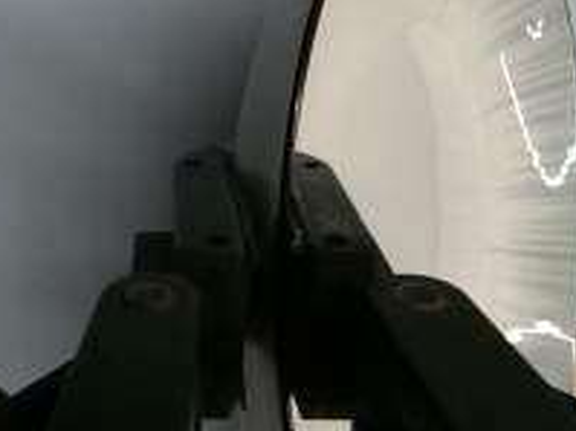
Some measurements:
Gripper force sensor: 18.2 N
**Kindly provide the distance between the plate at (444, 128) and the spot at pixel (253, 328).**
approximately 13.1 centimeters

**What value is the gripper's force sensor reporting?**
The gripper's force sensor is reporting 18.2 N.

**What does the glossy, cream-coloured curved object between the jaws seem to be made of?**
It seems to be made of glazed ceramic or a similar shiny, hard material.

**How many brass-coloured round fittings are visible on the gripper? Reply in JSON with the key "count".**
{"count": 2}

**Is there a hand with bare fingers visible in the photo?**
No, there is no human hand visible in the photo.

